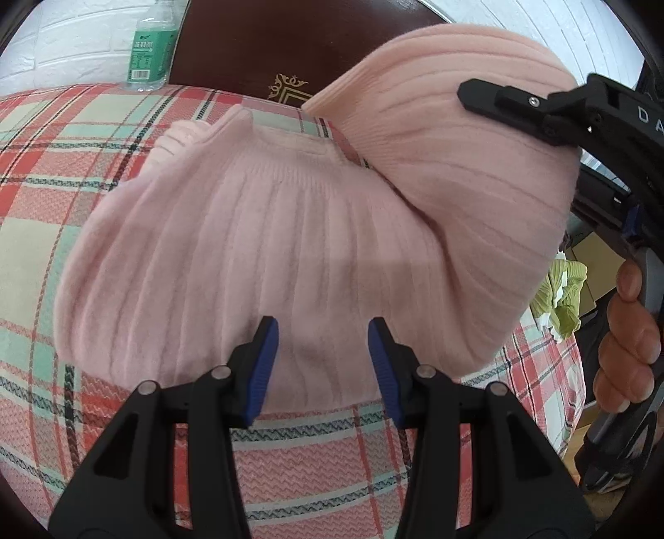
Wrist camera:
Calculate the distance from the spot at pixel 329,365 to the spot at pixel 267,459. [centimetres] 6.3
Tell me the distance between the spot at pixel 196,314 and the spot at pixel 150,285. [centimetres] 2.6
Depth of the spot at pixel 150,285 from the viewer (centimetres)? 9.2
